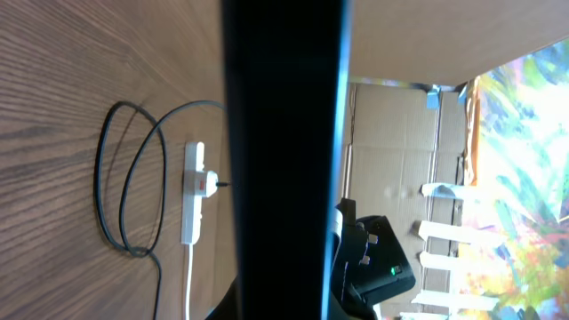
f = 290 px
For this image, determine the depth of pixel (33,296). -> Roughly 21.2 centimetres.
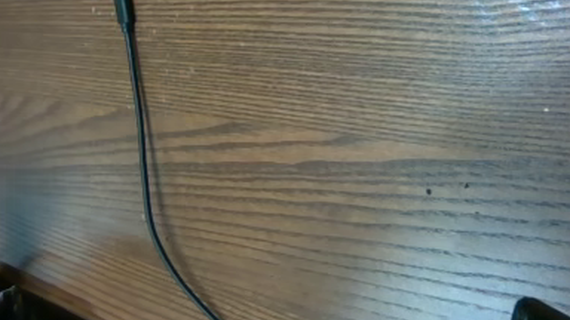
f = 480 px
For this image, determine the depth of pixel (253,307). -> Roughly 32.3 centimetres.
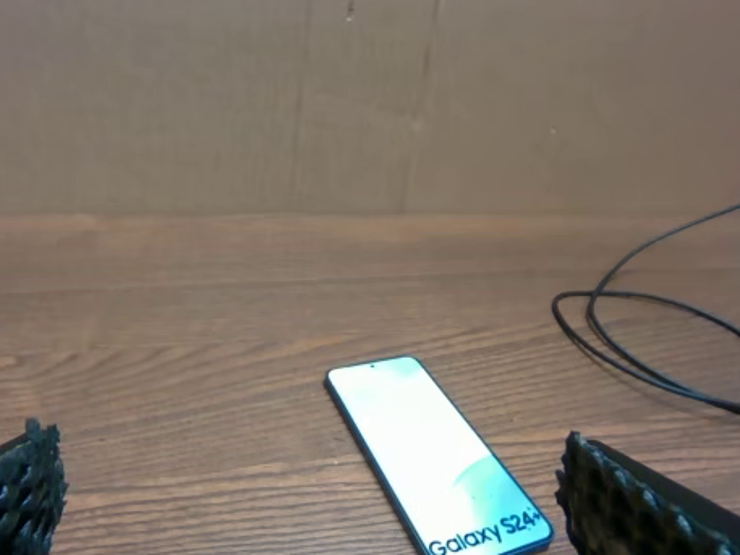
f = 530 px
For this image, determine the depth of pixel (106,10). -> Roughly 47.9 centimetres.
